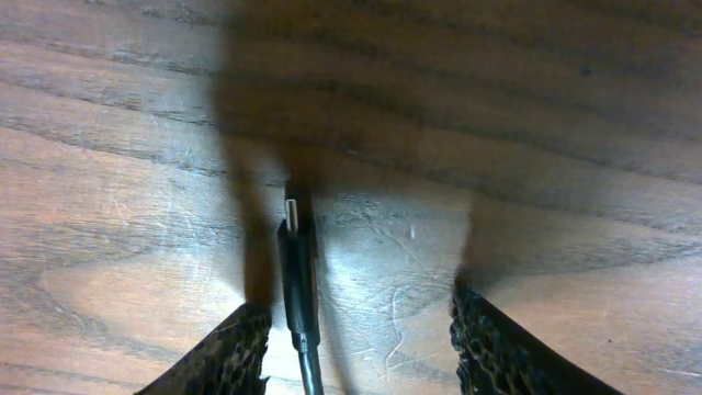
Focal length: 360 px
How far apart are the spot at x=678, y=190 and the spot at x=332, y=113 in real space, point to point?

7.4 cm

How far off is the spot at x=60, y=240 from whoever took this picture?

8.4 cm

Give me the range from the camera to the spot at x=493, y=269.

8.7 cm

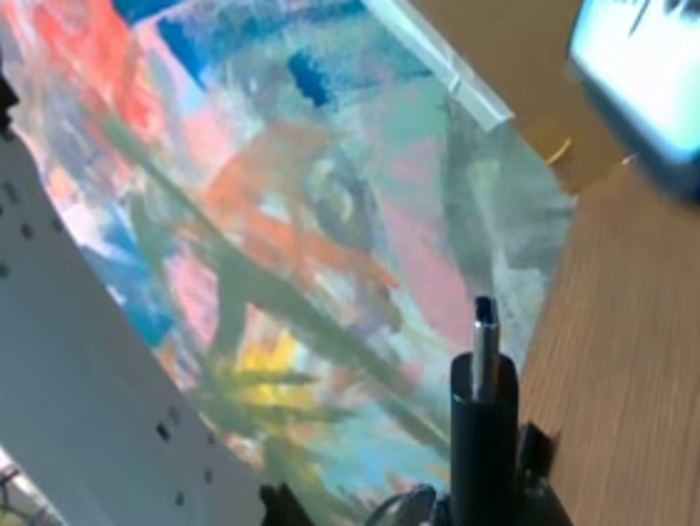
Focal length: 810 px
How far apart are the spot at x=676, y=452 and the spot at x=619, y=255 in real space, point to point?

25.1 cm

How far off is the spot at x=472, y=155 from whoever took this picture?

86.7 cm

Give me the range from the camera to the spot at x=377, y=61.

84.6 cm

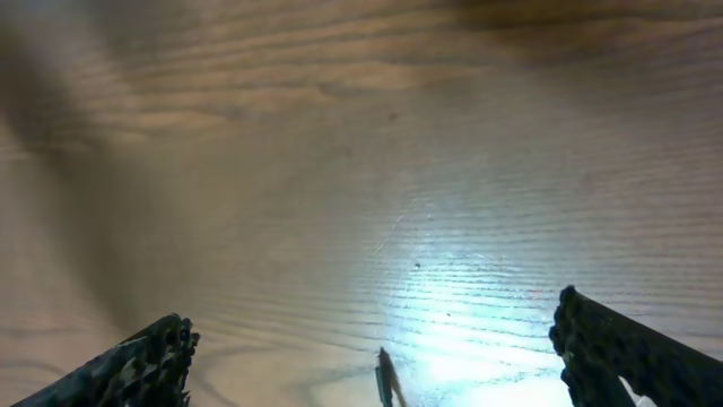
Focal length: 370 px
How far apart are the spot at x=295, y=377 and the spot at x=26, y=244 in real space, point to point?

34.8 cm

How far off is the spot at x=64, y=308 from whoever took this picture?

39.0 cm

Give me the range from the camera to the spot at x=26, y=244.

40.0 cm

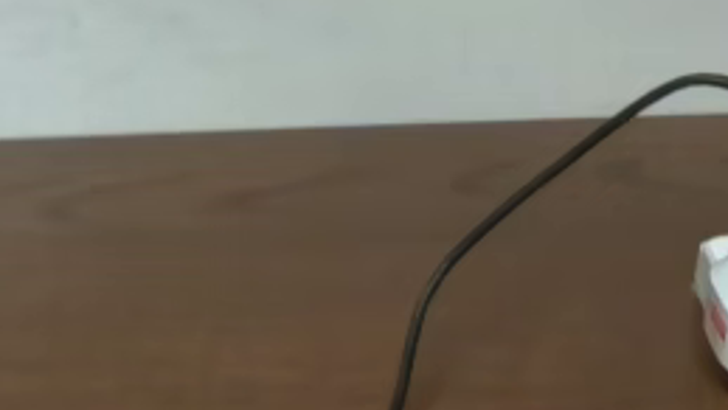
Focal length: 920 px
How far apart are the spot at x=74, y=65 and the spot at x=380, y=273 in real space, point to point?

28.5 cm

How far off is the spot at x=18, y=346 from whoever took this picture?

42.8 cm

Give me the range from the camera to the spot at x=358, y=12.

59.0 cm

